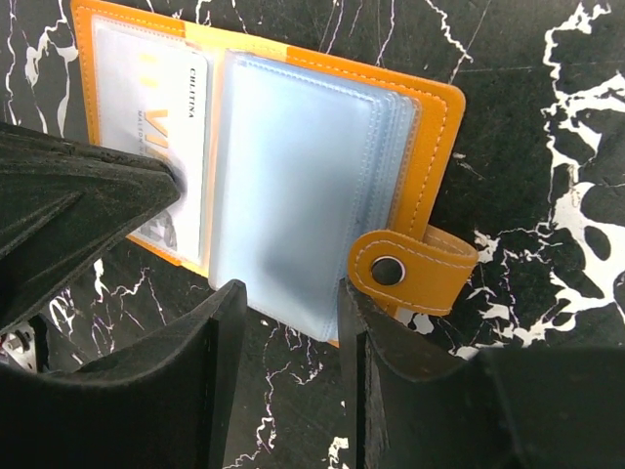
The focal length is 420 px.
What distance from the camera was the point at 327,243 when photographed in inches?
5.78

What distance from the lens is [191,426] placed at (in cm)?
8.0

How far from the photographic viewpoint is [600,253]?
0.369ft

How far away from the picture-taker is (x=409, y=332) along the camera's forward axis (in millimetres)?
93

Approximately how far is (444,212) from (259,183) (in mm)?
64

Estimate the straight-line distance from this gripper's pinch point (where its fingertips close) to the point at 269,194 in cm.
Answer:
3.4

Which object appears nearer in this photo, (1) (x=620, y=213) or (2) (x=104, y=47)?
(1) (x=620, y=213)

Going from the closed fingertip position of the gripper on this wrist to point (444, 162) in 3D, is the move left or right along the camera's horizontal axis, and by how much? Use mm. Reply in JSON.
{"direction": "right", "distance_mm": 46}

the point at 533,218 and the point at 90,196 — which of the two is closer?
the point at 533,218

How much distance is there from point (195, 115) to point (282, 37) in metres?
0.043

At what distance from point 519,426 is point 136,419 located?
0.047 meters

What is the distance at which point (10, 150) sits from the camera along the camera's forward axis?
12.9 cm

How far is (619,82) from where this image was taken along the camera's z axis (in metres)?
0.099

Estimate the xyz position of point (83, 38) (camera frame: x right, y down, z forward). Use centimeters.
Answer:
(-9.6, -8.2, 17.6)

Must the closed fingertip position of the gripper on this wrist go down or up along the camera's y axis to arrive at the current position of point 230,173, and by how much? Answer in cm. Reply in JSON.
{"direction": "up", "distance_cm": 4.2}

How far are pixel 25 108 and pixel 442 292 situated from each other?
0.239 metres

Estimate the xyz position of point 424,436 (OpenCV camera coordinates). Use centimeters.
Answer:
(1.4, 2.5, 5.3)

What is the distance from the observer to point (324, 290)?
0.509 feet

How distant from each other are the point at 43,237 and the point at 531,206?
156 mm

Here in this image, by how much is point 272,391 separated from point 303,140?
4.95 inches

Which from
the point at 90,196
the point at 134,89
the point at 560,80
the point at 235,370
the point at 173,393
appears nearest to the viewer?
the point at 173,393

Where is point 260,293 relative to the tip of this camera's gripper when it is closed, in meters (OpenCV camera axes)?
(-0.013, 0.005, 0.023)

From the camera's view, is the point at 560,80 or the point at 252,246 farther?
the point at 252,246

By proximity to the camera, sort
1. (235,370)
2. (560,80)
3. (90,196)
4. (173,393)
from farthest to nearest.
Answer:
(90,196) → (235,370) → (560,80) → (173,393)

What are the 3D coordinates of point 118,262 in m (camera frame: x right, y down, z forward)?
(-0.108, 0.016, 0.235)

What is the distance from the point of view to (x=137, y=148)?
178 mm

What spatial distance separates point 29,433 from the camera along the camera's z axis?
39 mm
